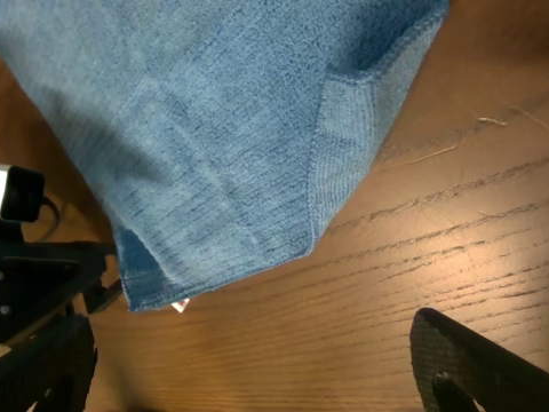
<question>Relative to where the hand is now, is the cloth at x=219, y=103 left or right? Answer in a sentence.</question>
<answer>In the photo, the cloth at x=219, y=103 is found to the left of the gripper.</answer>
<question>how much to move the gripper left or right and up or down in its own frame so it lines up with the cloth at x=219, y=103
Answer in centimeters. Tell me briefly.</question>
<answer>The gripper should go 1.6 cm left and 3.6 cm up.</answer>
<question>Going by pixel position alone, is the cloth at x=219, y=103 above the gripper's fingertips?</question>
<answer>Yes.</answer>
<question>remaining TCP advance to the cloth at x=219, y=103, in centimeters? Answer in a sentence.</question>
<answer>In the pointing direction, the distance still to close between the jaws and the cloth at x=219, y=103 is 14.4 cm.</answer>
